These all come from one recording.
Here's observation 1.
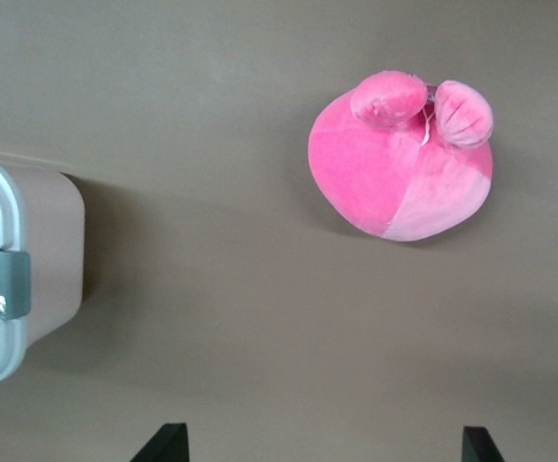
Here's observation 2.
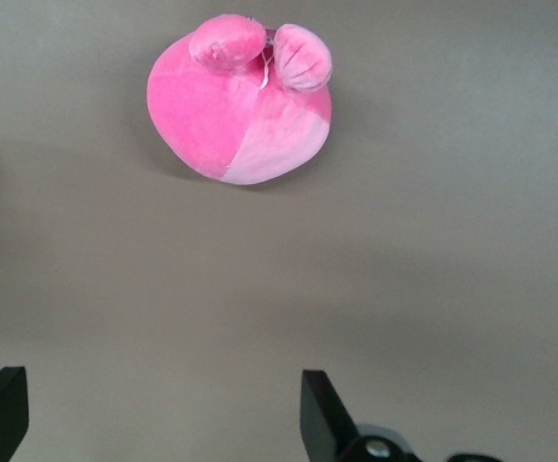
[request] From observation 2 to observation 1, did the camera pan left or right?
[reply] Left
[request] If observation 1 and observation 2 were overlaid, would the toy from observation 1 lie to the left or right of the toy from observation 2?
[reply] Right
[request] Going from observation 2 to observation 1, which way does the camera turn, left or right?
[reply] Left
